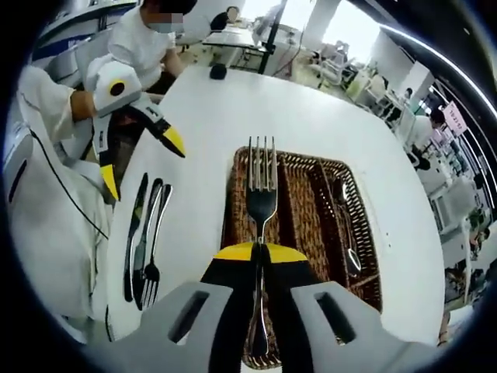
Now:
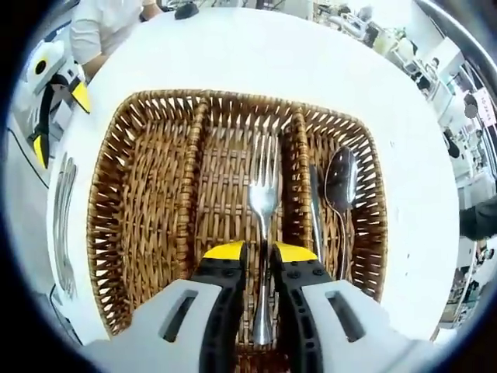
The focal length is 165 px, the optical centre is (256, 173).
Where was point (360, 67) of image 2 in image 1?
[340, 124]
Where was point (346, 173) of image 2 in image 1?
[340, 188]
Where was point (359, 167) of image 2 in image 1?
[345, 185]
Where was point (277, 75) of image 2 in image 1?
[298, 140]
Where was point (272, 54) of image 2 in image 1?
[291, 124]
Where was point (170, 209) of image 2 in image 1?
hidden
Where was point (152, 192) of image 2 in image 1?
hidden
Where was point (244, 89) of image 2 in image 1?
[285, 149]
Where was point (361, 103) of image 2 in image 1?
[342, 152]
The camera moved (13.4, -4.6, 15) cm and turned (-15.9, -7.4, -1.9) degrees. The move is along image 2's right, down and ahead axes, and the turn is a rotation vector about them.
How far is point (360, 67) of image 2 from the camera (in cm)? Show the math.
In image 1: (340, 124)
Lens distortion: too large to triangulate
Depth by eye ~ 29.4 cm
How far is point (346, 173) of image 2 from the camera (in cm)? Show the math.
In image 1: (340, 188)
Lens distortion: too large to triangulate
Depth by eye ~ 14.2 cm
